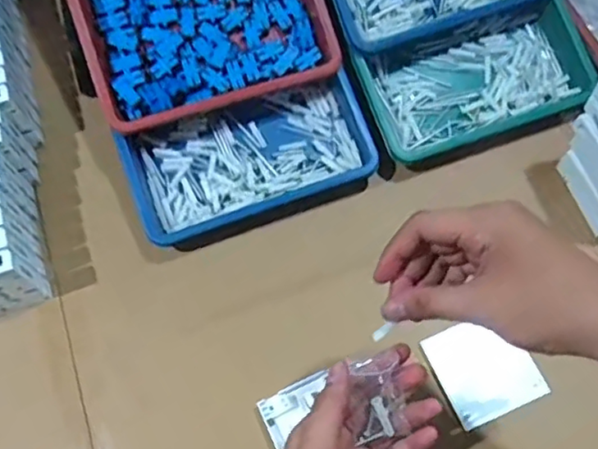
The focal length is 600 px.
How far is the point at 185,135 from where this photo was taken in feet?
2.026

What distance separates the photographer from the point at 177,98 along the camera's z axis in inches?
23.11

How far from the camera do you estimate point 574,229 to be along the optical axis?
1.976 ft

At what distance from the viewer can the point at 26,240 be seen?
0.563 metres

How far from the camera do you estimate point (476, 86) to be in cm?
64.2

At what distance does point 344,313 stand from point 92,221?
0.906 feet

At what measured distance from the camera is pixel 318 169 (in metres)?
0.611

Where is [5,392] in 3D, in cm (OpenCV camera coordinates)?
(-26.8, 15.4, 55.1)

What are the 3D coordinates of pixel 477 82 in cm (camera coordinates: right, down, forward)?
(19.2, -15.2, 64.3)

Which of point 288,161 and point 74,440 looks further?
point 288,161

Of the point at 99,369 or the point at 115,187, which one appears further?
the point at 115,187

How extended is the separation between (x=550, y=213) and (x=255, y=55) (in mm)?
340

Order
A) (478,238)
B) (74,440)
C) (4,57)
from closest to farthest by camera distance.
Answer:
(478,238)
(74,440)
(4,57)

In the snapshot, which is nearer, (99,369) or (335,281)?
(99,369)

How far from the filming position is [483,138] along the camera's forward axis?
0.634 meters

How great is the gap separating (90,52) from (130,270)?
0.692 feet

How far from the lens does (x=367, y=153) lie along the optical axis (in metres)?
0.605

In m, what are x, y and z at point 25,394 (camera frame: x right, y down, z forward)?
(-0.248, 0.154, 0.548)

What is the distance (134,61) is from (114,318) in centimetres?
25.0

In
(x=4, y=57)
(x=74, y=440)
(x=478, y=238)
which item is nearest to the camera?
(x=478, y=238)

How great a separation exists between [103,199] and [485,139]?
0.403 meters

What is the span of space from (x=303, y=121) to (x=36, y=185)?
28.5cm

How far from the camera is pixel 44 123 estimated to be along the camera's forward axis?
25.70 inches
